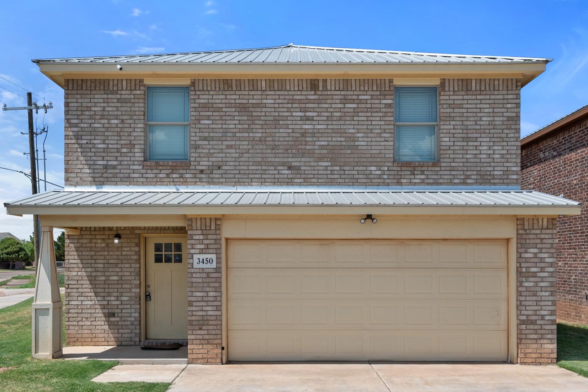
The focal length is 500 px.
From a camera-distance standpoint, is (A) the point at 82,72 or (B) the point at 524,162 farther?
(B) the point at 524,162

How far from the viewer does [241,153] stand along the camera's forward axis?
1011 cm

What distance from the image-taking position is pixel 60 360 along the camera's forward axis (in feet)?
28.7

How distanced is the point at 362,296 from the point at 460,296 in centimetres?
180

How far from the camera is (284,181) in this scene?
10.1 metres

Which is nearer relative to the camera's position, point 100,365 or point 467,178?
point 100,365

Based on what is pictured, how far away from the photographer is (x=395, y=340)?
9.14 meters

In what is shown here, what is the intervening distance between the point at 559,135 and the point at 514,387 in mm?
8402

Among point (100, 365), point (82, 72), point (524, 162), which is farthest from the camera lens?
point (524, 162)

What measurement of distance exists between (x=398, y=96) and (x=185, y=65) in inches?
173

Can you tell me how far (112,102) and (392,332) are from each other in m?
7.09

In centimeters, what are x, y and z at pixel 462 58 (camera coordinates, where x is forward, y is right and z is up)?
(1071, 359, 294)

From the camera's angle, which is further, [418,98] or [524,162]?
[524,162]

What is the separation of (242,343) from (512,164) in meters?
6.37

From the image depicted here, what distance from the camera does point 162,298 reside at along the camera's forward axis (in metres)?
10.4

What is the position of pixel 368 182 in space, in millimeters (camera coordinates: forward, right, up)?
(10109, 1494, 280)

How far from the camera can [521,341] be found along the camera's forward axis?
890 cm

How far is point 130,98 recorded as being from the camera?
33.5ft

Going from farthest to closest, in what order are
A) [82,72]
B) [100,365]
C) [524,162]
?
[524,162] > [82,72] > [100,365]

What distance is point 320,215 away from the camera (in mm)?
9086

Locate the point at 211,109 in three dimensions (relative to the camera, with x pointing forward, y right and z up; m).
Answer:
(10.19, -1.67, 1.76)

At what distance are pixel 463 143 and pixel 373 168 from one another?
1.89m

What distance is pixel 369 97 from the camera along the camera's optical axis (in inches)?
403
